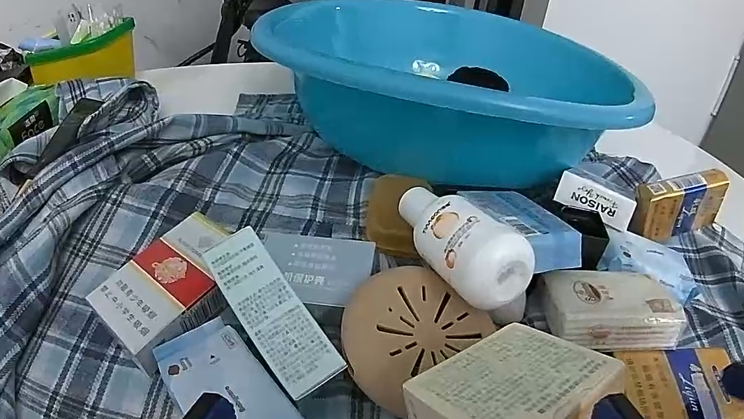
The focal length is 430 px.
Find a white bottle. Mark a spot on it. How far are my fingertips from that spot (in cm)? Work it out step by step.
Where the fingertips would meet: at (412, 384), depth: about 13.1 cm
White bottle: at (470, 249), depth: about 18.5 cm
Forward = object depth - fingertip depth = 18.5 - 13.1 = 5.4 cm
Right of the fingertips: about 2.5 cm
Down from the fingertips: about -4.5 cm
Distance = sqrt(forward^2 + right^2 + down^2) = sqrt(5.4^2 + 2.5^2 + (-4.5)^2) = 7.5 cm
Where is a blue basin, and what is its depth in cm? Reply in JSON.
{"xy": [373, 75], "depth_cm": 21.0}
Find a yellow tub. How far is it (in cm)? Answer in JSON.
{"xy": [109, 54], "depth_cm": 34.0}
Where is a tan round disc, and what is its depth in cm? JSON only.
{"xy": [405, 322], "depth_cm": 20.0}
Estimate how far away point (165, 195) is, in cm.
24.8
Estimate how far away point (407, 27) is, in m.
0.439
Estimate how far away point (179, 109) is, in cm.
38.1
